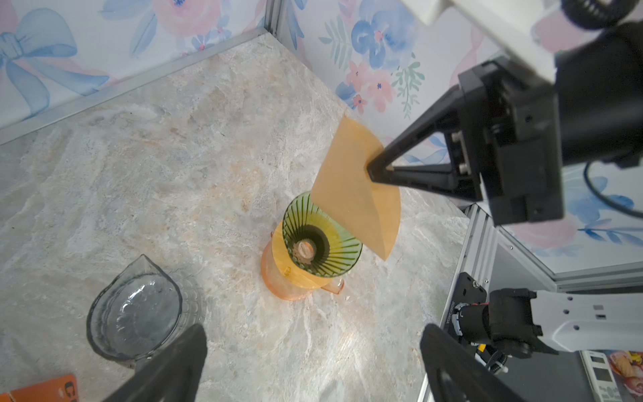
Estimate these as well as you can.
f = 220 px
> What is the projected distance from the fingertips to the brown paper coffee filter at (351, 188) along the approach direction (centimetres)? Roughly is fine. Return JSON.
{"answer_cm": 12}
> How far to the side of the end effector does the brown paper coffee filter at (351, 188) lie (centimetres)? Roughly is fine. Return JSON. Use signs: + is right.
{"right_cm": 3}
